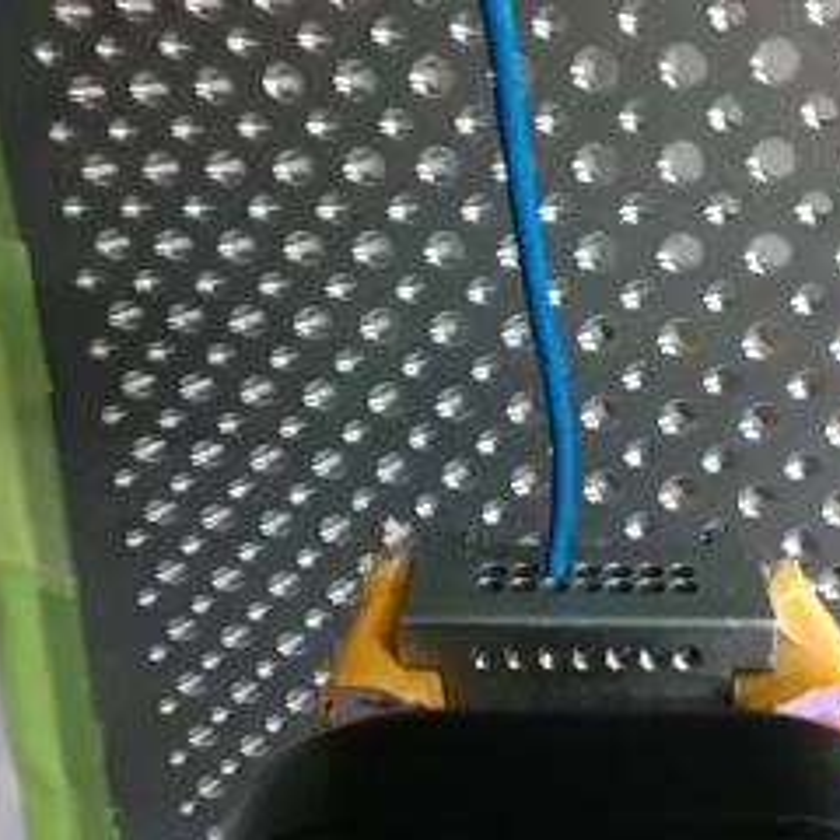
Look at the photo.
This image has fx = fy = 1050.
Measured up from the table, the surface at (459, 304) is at 0.0 cm.
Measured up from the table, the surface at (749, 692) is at 14.1 cm.
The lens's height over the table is 23.9 cm.
